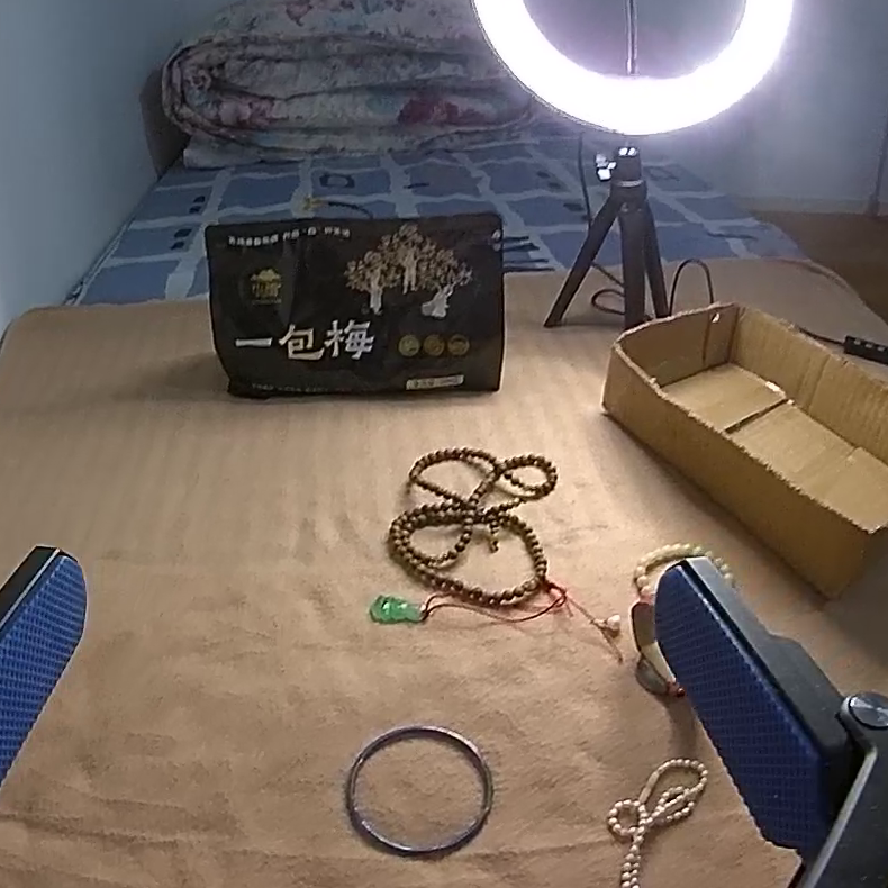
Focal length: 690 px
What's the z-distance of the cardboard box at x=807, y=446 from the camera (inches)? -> The cardboard box at x=807, y=446 sits about 18.3 inches away.
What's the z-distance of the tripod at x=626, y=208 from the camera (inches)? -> The tripod at x=626, y=208 sits about 21.3 inches away.
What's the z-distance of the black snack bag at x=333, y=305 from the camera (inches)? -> The black snack bag at x=333, y=305 sits about 21.6 inches away.
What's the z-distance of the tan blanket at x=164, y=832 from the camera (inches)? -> The tan blanket at x=164, y=832 sits about 10.4 inches away.
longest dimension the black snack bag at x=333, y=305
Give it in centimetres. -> Somewhere around 23.3 centimetres.
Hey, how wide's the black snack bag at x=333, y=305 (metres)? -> Maybe 0.141 metres.
